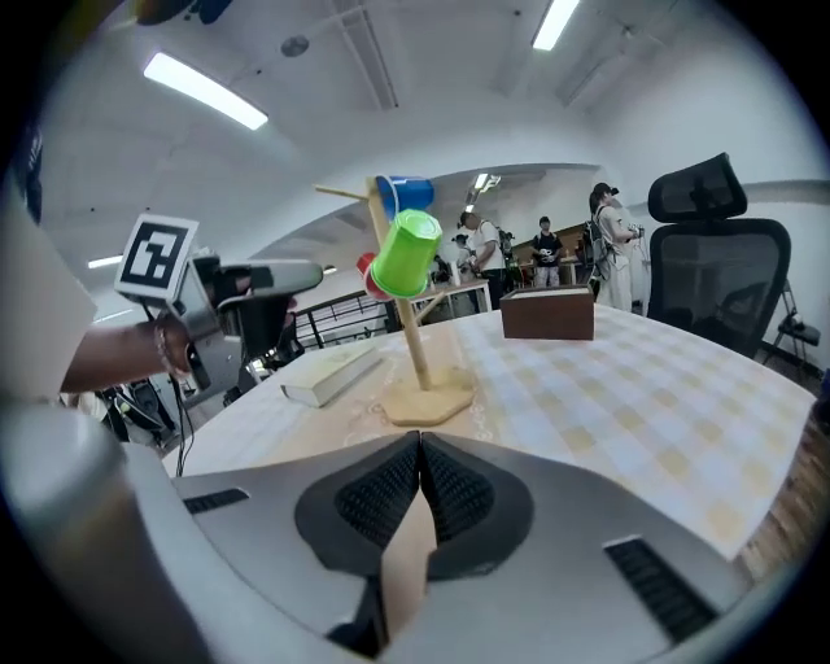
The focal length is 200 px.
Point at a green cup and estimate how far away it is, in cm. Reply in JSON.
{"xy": [398, 270], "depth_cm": 20.3}
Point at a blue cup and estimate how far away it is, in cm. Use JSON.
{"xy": [402, 192], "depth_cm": 23.5}
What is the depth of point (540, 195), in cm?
343.4
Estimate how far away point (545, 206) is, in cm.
342.3
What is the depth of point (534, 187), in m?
3.477
